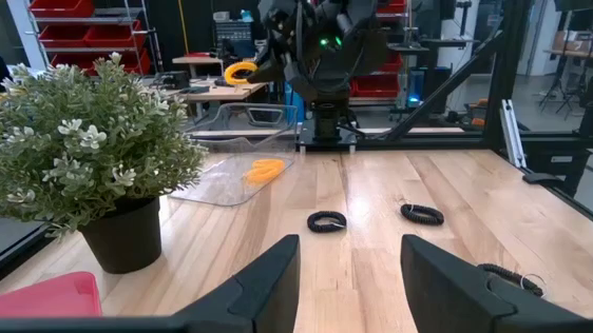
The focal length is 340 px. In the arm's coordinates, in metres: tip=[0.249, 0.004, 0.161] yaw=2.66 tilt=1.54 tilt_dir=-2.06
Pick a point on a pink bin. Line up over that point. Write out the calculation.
Pink bin: pixel (61, 296)
Going straight down, the gripper lands: below the image
Offset right in the image ~ -0.222 m
Offset up in the image ~ 0.129 m
Image right, in the arm's axes = (cos(yaw), sin(yaw)) = (cos(2.66), sin(2.66)) = (-0.886, 0.463)
Image up, in the arm's axes = (-sin(yaw), cos(yaw)) = (-0.463, -0.886)
Move = offset right * image right + offset up * image up = -0.222 * (-0.886, 0.463) + 0.129 * (-0.463, -0.886) = (0.137, -0.217) m
Target = tip + move = (0.249, 0.004) + (0.137, -0.217) = (0.386, -0.213) m
Length of the move = sqrt(0.137**2 + (-0.217)**2) = 0.257 m
Lined up already (within 0.02 m)? 0.257 >= 0.02, so no
